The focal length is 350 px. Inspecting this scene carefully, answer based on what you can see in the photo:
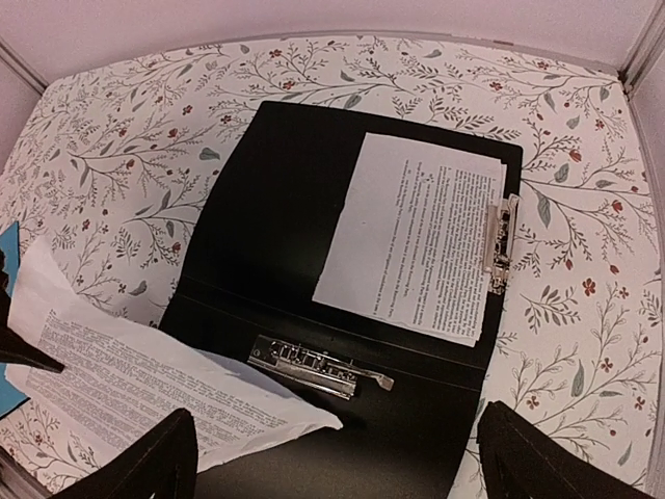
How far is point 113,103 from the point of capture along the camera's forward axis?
1.582 feet

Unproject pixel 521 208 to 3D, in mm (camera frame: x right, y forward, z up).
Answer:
(187, 321, 39)

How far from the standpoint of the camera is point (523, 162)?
33.5 centimetres

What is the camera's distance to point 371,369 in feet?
0.953

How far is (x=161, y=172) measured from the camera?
40.7 centimetres

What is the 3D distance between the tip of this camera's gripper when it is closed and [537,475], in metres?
0.056

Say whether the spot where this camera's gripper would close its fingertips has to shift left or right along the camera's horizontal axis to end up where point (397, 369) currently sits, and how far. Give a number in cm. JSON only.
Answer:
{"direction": "right", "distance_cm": 5.2}

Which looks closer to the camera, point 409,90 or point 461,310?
point 461,310

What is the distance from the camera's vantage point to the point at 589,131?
0.335 meters

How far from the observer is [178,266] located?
0.359 metres

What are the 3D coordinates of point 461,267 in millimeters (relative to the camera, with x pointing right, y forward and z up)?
(115, 306, -18)

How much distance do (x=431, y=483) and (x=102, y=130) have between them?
63.7 cm

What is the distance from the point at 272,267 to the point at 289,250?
23mm

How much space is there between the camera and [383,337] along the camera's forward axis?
298mm

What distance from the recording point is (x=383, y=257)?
319 millimetres

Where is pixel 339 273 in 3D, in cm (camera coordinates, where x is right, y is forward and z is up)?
(0.4, 31.9, -2.3)

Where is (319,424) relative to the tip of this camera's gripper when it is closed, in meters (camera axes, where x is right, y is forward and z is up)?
(-0.014, 0.178, -0.095)

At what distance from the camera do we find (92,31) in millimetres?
464

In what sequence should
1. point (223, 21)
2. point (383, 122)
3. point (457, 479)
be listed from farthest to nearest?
point (223, 21) > point (383, 122) > point (457, 479)

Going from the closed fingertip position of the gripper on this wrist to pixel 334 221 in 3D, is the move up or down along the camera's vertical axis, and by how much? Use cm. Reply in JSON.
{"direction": "up", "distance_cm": 7.7}

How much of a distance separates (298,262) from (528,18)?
43.4 cm

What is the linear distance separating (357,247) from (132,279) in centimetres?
26.1

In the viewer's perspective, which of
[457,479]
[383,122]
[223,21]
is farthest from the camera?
[223,21]

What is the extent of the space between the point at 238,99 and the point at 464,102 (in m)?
0.284

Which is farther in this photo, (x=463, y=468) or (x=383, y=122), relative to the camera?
(x=383, y=122)

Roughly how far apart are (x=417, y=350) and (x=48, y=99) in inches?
33.65
